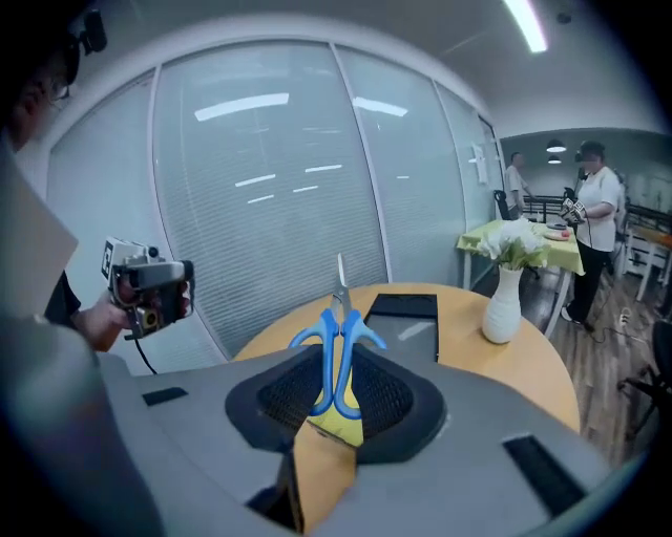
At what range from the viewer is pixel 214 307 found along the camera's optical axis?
65.1 centimetres

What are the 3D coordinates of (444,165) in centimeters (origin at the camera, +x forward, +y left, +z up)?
(107.2, -92.0, 88.5)

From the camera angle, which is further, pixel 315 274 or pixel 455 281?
pixel 455 281

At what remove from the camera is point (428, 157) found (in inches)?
38.82

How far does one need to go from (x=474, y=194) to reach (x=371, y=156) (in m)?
1.425

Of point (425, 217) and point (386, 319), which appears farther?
point (425, 217)

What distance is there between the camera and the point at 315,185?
73.3 cm

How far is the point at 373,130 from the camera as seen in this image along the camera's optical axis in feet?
2.544

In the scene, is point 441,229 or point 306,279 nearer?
point 306,279

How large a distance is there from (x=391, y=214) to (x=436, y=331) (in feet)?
2.531

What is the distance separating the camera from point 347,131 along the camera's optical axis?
724 millimetres

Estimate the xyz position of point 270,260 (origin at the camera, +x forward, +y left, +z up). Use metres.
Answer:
(0.725, 0.321, 0.034)

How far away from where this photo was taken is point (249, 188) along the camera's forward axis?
24.45 inches

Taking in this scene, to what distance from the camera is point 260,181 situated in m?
0.634

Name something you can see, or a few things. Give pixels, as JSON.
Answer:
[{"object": "scissors", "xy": [338, 330]}]

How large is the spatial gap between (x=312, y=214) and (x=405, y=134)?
2.978 feet

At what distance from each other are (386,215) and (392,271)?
1.185ft

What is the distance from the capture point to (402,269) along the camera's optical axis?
3.468 feet
